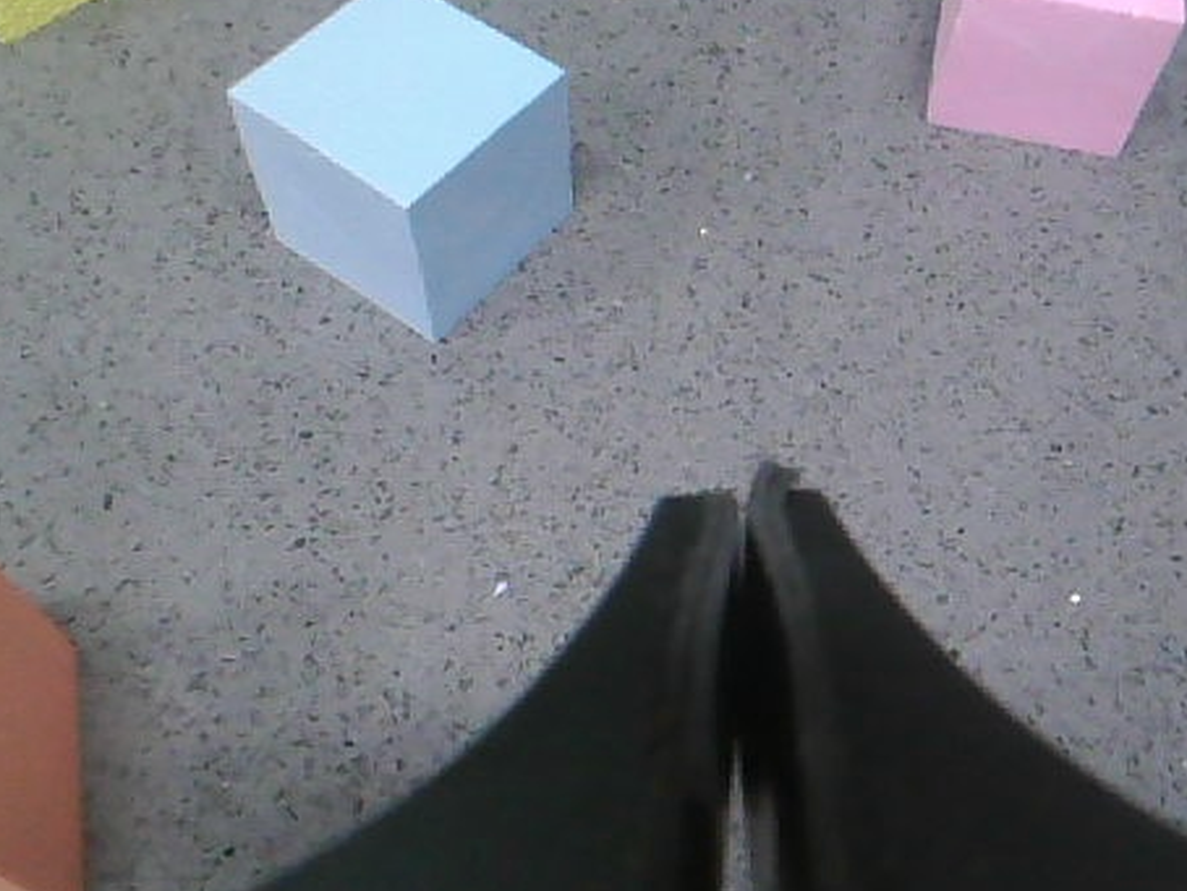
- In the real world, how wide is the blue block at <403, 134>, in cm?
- 8.3 cm
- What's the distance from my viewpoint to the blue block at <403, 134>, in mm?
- 314 mm
